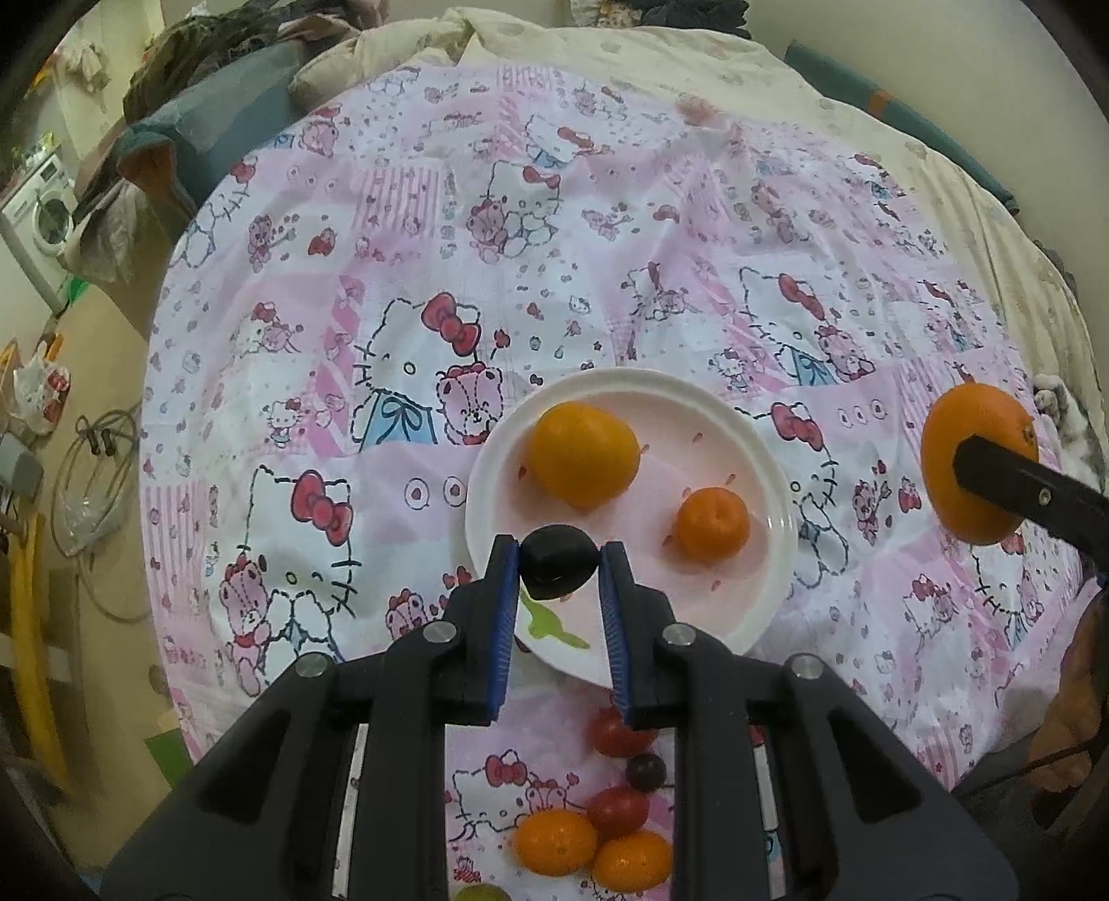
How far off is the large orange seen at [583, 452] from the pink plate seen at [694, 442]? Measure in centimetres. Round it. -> around 10 cm
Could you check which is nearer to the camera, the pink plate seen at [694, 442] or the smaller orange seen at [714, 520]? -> the smaller orange
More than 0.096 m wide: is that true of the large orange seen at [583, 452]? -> no
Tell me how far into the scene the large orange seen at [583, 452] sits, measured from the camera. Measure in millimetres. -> around 223 mm
